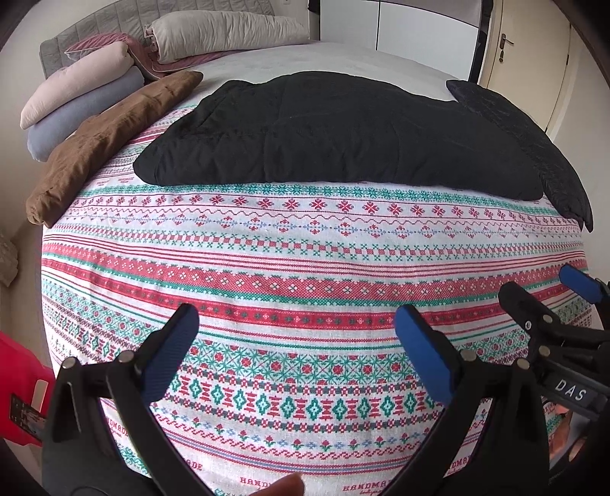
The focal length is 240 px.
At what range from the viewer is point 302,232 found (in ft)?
0.794

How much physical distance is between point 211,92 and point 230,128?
1.258ft

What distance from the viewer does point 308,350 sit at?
17.6cm

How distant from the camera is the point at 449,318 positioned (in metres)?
0.182

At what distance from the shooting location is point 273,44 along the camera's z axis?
0.969 metres

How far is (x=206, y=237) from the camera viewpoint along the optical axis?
0.779ft

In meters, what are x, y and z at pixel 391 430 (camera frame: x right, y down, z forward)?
(0.075, 0.146, 0.131)

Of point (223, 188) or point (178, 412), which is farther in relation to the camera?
point (223, 188)

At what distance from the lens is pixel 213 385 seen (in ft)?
0.511

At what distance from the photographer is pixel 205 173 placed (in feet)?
0.884

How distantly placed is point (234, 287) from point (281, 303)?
0.149 feet

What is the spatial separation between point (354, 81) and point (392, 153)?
24.8cm

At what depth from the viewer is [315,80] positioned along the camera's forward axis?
1.253 feet

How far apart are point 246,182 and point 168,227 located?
110 mm

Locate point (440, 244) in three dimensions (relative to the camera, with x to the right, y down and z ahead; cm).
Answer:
(16.1, 0.0, 22.6)

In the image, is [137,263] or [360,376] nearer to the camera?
[360,376]

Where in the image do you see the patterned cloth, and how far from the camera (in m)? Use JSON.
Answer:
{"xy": [305, 267], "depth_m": 0.218}

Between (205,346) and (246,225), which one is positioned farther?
(246,225)
